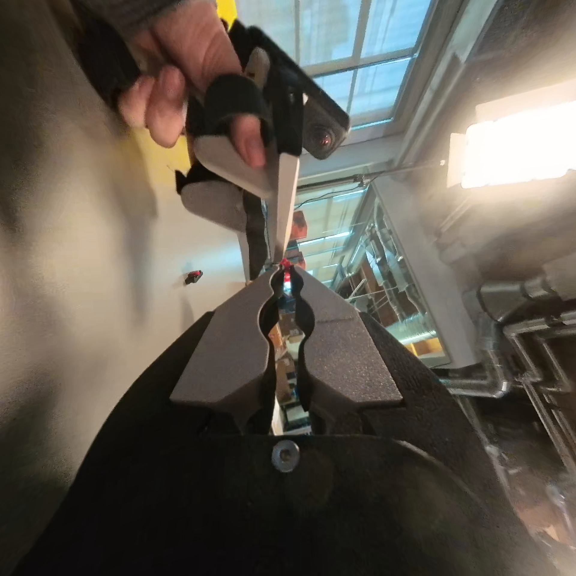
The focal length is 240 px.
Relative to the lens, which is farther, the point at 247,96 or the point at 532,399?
the point at 532,399

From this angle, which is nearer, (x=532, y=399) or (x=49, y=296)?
(x=49, y=296)

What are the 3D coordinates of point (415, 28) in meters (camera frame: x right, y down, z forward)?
(1.331, -2.700, 2.513)

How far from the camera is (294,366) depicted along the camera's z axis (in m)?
4.158

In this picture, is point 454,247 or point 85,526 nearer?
point 85,526

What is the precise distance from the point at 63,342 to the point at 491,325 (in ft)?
10.908

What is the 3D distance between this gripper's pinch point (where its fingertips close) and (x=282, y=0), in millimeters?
3149

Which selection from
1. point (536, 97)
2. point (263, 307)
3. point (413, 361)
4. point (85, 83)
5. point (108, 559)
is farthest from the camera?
point (536, 97)

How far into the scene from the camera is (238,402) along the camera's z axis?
67 mm

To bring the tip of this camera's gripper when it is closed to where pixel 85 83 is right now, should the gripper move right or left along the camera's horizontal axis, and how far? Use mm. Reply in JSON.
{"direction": "left", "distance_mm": 107}

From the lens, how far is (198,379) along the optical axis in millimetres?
70

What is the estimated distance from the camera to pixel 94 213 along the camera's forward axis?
4.42 inches

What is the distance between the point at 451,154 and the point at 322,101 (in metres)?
0.941

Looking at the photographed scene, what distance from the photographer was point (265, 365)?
0.074 meters

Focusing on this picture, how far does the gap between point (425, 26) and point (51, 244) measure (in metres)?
3.882

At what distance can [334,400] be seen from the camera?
67 mm

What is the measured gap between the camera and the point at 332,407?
0.223 feet

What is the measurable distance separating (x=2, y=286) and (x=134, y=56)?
0.512ft

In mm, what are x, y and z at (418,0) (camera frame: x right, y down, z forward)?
(1250, -2748, 2312)

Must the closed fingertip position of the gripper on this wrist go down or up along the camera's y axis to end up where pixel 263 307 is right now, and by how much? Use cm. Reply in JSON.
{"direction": "down", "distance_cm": 2.2}

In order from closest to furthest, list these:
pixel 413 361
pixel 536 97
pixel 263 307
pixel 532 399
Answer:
pixel 413 361
pixel 263 307
pixel 536 97
pixel 532 399

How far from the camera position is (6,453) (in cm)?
6.2

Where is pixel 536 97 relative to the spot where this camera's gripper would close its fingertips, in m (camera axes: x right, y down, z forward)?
(0.741, -0.553, 0.567)

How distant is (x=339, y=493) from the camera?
0.045 m

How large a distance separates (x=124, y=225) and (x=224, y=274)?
0.215m

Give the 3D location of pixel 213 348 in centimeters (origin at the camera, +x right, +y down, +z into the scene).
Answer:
(-2.5, 2.0, 8.0)

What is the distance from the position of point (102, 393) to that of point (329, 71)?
3.610 meters
